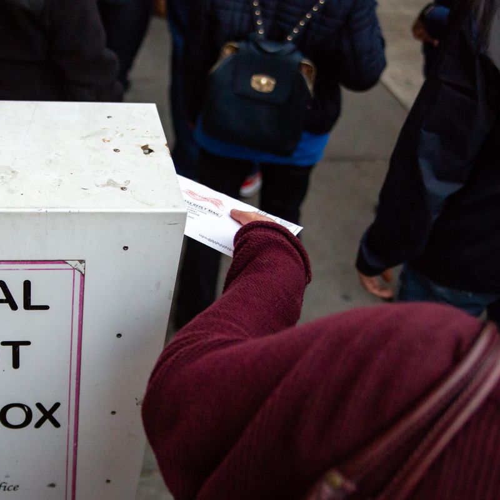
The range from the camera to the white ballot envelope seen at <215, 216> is 165cm.
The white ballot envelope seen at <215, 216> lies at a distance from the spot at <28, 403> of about 40cm.
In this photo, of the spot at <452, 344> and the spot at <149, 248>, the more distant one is the spot at <149, 248>.
